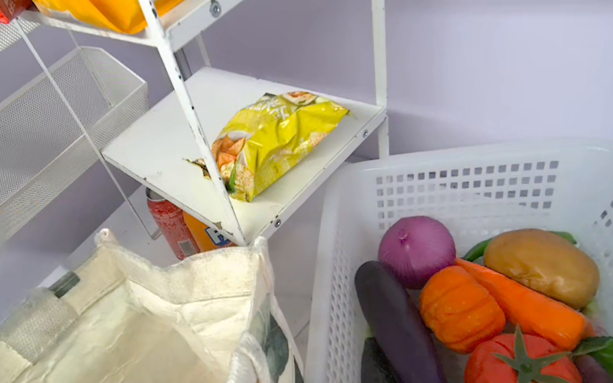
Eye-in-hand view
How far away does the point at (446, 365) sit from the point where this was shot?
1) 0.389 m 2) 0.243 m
1
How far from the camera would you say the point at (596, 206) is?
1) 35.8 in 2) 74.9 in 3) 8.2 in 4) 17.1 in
4
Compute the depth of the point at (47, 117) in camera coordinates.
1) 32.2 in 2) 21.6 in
2
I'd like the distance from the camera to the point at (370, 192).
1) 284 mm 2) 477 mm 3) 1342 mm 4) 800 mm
2
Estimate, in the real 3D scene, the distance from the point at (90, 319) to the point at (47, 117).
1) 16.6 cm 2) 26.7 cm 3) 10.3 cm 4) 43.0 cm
4
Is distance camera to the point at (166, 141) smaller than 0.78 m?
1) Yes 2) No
1
